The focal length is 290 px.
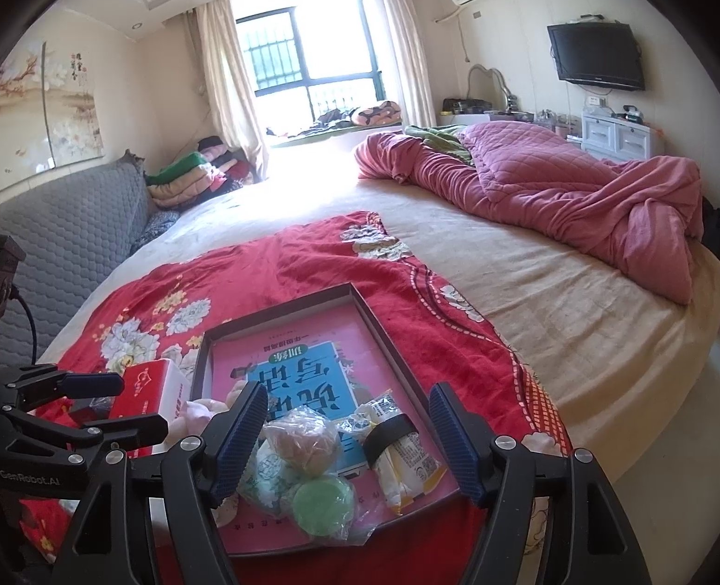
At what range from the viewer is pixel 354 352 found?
32.7 centimetres

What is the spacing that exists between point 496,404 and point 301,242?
1.730ft

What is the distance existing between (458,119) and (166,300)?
3.022 metres

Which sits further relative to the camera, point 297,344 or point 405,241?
point 405,241

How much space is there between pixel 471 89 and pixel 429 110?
72.1cm

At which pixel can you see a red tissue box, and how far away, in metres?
(148, 394), 0.204 metres

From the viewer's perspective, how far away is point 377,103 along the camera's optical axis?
8.666 feet

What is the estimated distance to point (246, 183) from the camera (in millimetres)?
2232

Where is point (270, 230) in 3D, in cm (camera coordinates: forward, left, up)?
(78.7, 25.6, 18.1)

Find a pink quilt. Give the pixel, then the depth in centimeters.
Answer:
(565,187), 49.8 centimeters

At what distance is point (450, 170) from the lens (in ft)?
2.423

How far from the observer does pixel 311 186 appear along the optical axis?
1212 millimetres

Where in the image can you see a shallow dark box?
(283, 302)

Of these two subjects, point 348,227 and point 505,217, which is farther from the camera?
point 348,227

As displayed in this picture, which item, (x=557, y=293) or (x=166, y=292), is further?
(x=166, y=292)

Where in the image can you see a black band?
(389,438)

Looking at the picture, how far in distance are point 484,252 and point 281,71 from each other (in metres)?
3.679

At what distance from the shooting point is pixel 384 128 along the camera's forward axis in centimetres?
272.8

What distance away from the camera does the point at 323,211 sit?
0.839m

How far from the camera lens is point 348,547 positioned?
0.149 metres

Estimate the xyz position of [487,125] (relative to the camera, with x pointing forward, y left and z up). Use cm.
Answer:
(87.4, -48.1, 63.6)
